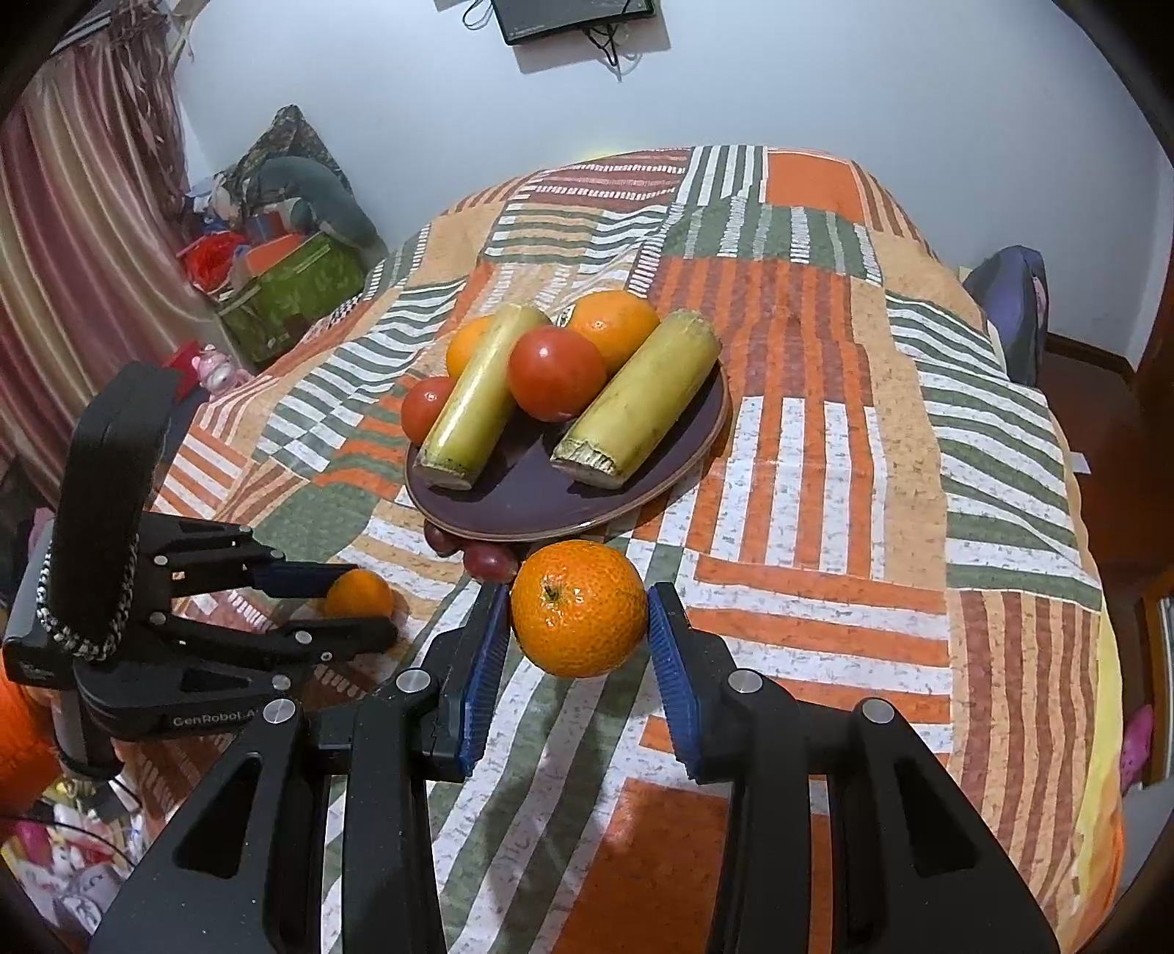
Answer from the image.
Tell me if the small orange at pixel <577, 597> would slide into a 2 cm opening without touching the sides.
No
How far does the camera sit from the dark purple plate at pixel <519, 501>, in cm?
23.3 cm
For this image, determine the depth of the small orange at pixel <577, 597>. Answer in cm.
10.4 cm
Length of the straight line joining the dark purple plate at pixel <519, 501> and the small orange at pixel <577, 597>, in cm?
13.4 cm
